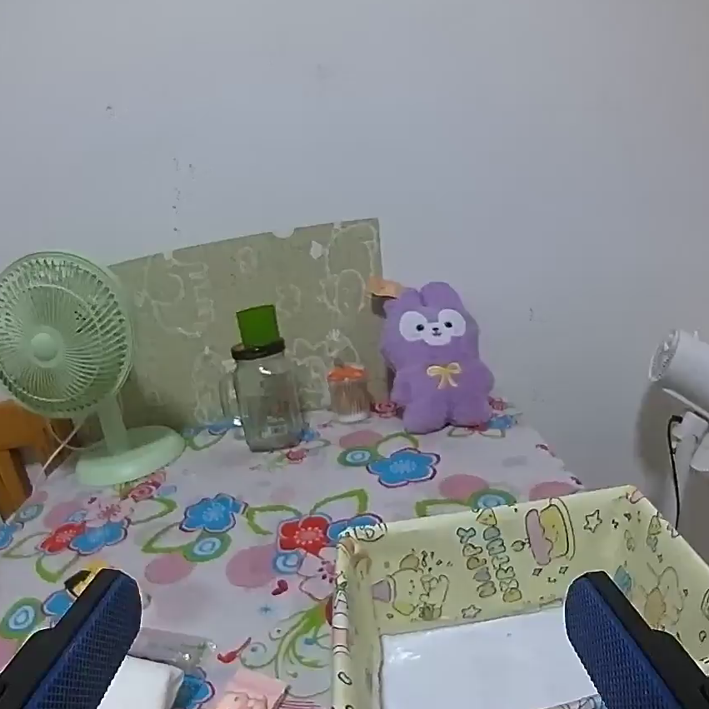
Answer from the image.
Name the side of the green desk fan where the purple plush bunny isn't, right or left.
left
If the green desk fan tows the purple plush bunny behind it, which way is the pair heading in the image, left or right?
left
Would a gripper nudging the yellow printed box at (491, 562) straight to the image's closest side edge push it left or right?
right
